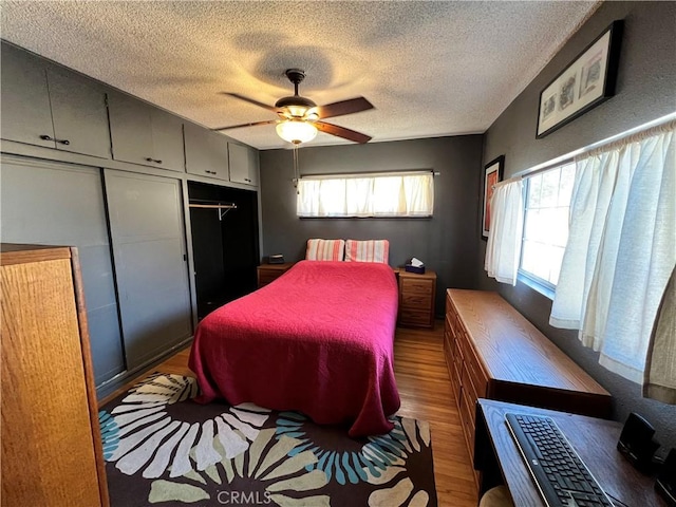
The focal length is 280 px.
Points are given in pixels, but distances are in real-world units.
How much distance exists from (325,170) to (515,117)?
2.34m

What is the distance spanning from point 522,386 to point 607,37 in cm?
159

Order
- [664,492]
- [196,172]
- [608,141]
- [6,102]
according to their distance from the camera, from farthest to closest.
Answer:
[196,172] > [6,102] > [608,141] > [664,492]

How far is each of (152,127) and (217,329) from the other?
1.93 meters

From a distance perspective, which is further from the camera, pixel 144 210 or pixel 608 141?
pixel 144 210

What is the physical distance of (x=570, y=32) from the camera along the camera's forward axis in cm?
153

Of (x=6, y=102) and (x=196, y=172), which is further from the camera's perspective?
(x=196, y=172)

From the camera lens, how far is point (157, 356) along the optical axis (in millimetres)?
2699

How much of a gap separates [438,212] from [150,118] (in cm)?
328

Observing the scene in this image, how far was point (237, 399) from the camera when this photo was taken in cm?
206

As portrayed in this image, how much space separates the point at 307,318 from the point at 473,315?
4.10 feet

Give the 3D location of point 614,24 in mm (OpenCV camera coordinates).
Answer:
(1180, -977, 1194)

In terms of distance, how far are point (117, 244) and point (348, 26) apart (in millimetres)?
2319

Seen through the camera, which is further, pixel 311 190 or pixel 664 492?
pixel 311 190

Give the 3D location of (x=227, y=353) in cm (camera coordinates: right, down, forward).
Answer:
(-79, 71, 200)

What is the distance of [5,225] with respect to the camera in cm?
165

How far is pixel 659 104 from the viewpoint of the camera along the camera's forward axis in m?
1.01

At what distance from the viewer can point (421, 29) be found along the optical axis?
1.50 metres

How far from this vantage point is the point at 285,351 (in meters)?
1.88

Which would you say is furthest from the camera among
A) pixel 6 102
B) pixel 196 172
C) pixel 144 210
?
pixel 196 172

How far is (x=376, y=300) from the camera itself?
251 cm

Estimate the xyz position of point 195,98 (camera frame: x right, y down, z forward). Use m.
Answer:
(-1.21, -1.32, 2.38)

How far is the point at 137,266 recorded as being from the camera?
2.48m
